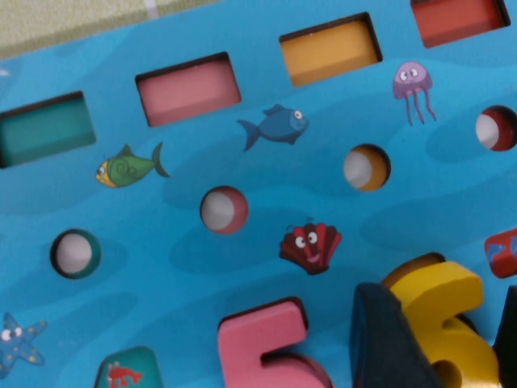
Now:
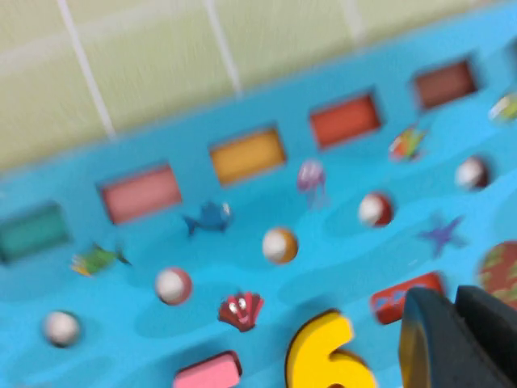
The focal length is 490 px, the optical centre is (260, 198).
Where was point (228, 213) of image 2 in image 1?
[300, 121]
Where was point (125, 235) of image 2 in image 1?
[166, 139]
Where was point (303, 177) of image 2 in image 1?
[401, 82]
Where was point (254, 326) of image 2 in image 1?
[326, 268]
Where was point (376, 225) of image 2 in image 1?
[493, 149]
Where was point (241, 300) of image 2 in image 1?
[311, 233]
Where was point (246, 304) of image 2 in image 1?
[318, 239]
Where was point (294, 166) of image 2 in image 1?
[389, 67]
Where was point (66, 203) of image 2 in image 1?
[93, 91]
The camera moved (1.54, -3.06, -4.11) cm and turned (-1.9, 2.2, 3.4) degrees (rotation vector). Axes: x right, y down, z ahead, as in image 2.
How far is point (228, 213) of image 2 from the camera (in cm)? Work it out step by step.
In image 1: (300, 121)
Lens distortion: small
Corrected for the turn = (300, 121) rotated by (1.9, -2.2, -3.4) degrees = (276, 103)
Parallax in y = 103 − 213 = -110 px
Pixels from centre = 103 − 198 = -95 px
Depth = (focal length × move down − pixels from centre × move ahead) / parallax = (490 × (-3.06) − (-95) × (-4.11)) / (-110) = (-1499.4 − 390.45) / (-110) = -1889.85 / (-110) = 17.2 cm
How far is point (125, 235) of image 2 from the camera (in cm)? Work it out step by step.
In image 1: (166, 139)
Lens distortion: small
Corrected for the turn = (166, 139) rotated by (1.9, -2.2, -3.4) degrees = (142, 128)
Parallax in y = 128 − 235 = -107 px
Pixels from centre = 128 − 198 = -70 px
Depth = (focal length × move down − pixels from centre × move ahead) / parallax = (490 × (-3.06) − (-70) × (-4.11)) / (-107) = (-1499.4 − 287.7) / (-107) = -1787.1 / (-107) = 16.7 cm
